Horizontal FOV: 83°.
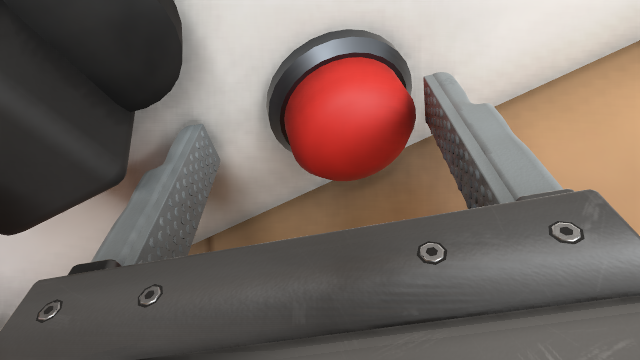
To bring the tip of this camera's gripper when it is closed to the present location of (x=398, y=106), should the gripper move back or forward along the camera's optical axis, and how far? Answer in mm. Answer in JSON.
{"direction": "back", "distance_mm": 19}

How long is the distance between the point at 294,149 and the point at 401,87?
1.83 inches

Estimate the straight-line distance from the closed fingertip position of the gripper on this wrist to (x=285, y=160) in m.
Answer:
0.036

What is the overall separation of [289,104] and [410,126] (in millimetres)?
48

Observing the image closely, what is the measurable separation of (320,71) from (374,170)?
0.154 ft

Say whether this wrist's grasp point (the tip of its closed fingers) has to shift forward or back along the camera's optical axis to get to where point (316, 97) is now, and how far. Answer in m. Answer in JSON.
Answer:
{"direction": "back", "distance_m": 0.024}

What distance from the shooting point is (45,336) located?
0.064 m

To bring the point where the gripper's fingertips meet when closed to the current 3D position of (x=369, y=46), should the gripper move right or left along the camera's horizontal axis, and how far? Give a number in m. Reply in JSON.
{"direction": "right", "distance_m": 0.021}

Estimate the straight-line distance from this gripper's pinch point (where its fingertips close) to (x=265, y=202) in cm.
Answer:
6.8

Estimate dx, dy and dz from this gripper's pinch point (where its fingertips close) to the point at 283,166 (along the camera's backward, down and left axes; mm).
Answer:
(-33, 18, 16)

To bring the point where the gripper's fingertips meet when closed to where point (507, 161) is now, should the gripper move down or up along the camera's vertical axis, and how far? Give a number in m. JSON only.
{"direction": "down", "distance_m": 0.020}

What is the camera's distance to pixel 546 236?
0.057 meters

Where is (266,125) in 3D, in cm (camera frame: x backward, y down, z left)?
(-16.1, -2.4, 2.4)

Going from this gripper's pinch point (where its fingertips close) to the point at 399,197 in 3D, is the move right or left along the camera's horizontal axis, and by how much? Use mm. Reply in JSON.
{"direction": "right", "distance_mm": 42}

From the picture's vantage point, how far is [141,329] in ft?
0.198

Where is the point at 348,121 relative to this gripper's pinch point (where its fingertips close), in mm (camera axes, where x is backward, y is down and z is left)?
(22, 4, -12)

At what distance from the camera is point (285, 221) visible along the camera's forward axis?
0.198m

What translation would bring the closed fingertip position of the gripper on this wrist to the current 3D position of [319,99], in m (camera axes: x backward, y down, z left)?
(0.024, -0.004, -0.002)

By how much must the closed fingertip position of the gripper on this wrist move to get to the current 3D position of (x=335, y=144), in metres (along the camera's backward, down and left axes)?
(0.017, 0.011, -0.008)

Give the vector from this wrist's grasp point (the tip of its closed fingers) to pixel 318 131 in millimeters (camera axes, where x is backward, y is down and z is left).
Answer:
(20, 7, -2)
